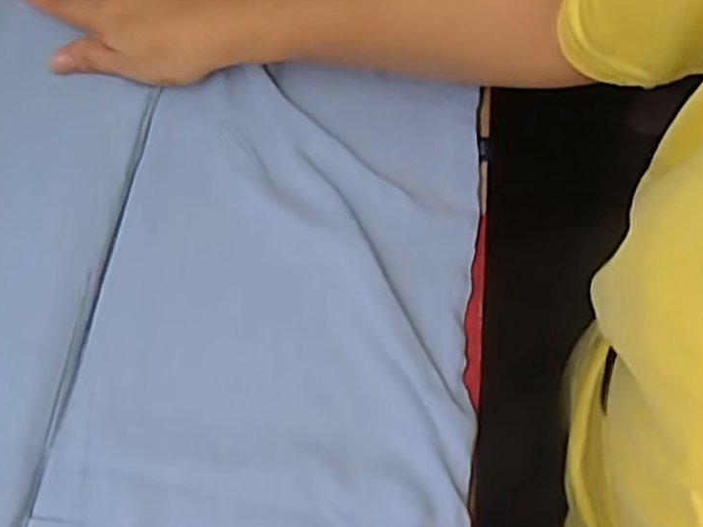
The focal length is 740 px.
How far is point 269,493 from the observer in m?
0.40

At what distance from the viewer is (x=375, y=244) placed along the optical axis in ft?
1.44

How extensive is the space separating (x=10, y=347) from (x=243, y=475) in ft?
0.50

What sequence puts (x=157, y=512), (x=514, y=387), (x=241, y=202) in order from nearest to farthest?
1. (x=157, y=512)
2. (x=241, y=202)
3. (x=514, y=387)

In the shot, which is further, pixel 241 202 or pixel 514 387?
pixel 514 387

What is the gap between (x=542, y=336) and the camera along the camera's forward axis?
119.8cm

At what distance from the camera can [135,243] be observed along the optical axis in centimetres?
42.6

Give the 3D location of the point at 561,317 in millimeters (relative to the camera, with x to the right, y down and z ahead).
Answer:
(327, 85, 1203)

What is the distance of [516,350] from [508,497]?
8.91 inches

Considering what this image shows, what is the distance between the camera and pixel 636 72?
0.35m

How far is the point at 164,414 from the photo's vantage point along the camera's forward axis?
0.40m

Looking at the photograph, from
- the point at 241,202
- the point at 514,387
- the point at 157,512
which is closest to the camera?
the point at 157,512

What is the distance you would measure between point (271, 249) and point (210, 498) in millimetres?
143

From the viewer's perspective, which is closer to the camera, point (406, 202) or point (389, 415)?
point (389, 415)

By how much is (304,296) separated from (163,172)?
0.379ft

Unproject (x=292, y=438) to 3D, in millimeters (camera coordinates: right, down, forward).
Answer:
(-33, 97, 406)

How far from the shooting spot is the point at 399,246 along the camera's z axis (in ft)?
1.45

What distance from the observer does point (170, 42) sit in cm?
43.1

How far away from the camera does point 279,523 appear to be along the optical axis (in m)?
0.40

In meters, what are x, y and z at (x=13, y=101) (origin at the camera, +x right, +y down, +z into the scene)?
(-0.217, -0.103, 0.451)

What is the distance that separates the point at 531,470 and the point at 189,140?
909mm

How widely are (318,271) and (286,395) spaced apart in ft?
0.24
